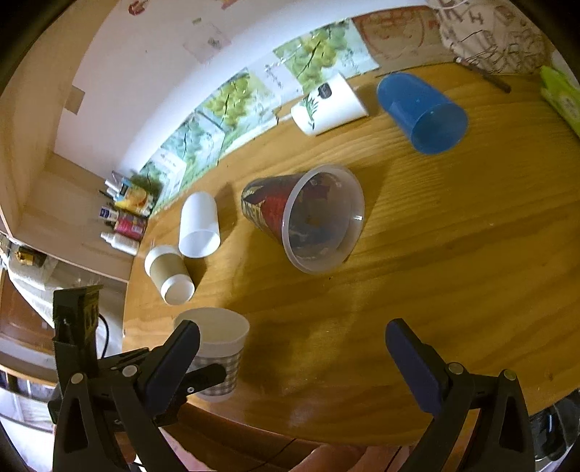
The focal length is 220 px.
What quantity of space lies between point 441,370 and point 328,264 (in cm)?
13.8

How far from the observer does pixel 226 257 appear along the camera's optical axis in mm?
302

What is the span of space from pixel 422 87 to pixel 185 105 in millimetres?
449

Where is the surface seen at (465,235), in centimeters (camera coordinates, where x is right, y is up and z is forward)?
(14.7, 1.8, 15.0)

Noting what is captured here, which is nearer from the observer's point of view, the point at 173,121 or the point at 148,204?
the point at 173,121

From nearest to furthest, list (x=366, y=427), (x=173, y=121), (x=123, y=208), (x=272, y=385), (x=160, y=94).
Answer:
(x=366, y=427) → (x=272, y=385) → (x=160, y=94) → (x=173, y=121) → (x=123, y=208)

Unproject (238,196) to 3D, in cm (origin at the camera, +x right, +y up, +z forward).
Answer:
(-8.6, 9.2, 33.3)

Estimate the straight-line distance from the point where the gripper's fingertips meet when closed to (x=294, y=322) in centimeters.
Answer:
9.2

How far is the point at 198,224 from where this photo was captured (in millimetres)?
282

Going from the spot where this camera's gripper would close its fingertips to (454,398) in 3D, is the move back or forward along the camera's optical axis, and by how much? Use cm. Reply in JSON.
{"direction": "back", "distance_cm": 8.0}

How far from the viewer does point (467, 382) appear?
0.053m

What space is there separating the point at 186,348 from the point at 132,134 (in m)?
0.584

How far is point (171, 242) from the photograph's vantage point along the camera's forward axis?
1.395 feet

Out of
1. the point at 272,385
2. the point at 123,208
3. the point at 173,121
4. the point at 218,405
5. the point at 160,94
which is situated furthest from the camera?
the point at 123,208

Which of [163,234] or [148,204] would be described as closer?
[163,234]

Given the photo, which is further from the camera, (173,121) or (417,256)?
(173,121)

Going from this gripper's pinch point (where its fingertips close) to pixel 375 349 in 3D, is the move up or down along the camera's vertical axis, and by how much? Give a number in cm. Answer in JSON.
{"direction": "down", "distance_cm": 4.1}

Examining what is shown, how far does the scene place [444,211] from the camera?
0.166 m

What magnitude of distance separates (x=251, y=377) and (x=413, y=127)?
30.4cm

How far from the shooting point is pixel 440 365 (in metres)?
0.066

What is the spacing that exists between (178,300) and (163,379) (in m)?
0.274

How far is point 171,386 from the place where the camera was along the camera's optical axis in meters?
0.072

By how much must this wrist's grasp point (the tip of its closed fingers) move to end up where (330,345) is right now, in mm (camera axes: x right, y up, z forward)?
(32, -44, 60)

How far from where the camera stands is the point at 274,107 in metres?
0.376

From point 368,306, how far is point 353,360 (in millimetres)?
49

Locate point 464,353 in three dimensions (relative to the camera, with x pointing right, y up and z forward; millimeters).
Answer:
(134, -76, 124)

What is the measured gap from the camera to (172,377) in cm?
7.4
